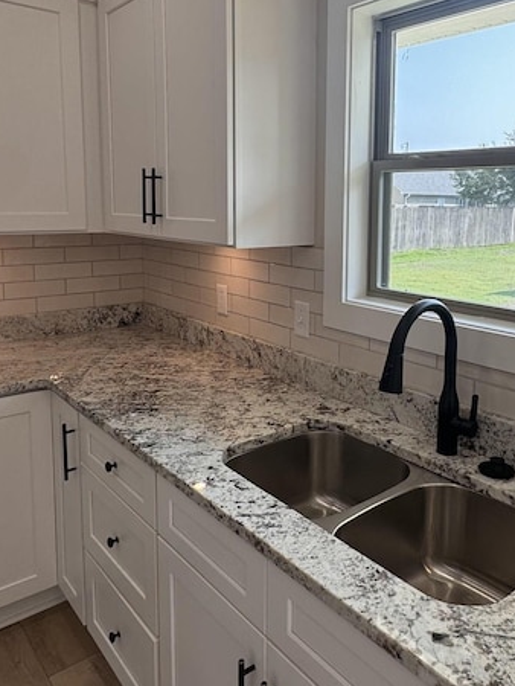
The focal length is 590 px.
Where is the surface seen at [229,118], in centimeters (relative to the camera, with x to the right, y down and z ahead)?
(-8, -66, 167)

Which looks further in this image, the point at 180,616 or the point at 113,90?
the point at 113,90

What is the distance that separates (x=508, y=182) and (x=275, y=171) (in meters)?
0.71

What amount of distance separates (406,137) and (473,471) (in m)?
0.98

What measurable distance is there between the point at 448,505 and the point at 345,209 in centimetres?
90

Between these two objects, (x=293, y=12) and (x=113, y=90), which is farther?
(x=113, y=90)

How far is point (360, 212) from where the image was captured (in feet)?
5.91

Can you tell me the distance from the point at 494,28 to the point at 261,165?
0.76m

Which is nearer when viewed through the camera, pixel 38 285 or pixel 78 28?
pixel 78 28

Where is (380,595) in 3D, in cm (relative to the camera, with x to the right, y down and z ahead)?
(21, 41, 99)

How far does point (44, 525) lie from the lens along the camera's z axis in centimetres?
237

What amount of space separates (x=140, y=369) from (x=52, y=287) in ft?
2.60

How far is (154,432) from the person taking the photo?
1691 mm

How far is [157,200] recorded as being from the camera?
2.09m

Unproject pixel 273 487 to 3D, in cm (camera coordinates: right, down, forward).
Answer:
(6, 39, 170)

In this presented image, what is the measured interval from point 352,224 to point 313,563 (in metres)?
1.06

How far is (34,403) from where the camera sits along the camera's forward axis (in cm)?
224

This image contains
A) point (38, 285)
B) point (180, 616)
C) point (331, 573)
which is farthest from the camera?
point (38, 285)

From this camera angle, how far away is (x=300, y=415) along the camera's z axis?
5.80 ft

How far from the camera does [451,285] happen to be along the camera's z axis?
1.62m

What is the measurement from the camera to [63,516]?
2323 mm

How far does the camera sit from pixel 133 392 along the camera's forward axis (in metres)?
2.03

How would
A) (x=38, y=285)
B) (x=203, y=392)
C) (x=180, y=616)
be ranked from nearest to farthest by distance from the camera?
(x=180, y=616)
(x=203, y=392)
(x=38, y=285)
